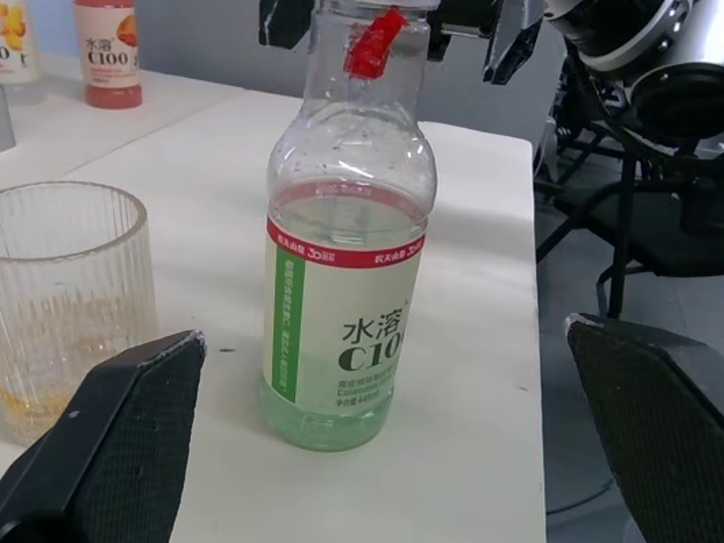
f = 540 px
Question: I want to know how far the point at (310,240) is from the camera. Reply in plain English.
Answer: 18.4 centimeters.

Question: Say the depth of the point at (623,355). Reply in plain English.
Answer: 8.5 centimeters, roughly.

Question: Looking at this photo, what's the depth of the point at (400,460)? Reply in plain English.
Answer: Maybe 23.2 centimeters.

